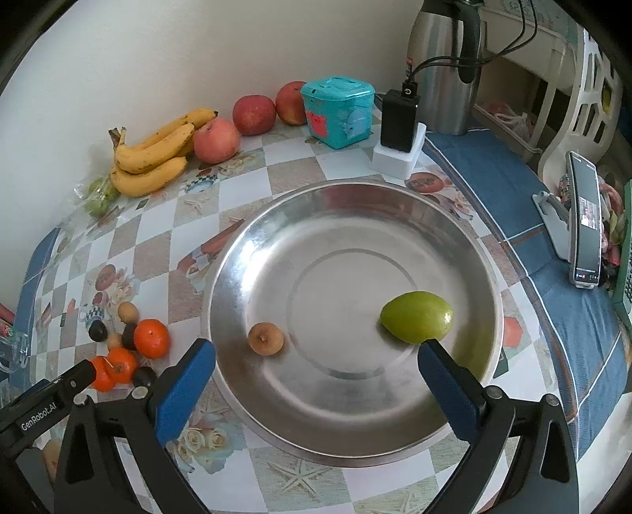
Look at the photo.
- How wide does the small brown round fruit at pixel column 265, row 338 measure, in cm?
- About 2.7 centimeters
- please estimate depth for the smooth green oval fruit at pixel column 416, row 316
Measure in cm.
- About 15.3 centimeters
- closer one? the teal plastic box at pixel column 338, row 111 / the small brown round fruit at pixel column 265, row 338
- The small brown round fruit
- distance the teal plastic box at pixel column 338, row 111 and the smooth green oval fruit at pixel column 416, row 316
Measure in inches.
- About 9.7 inches
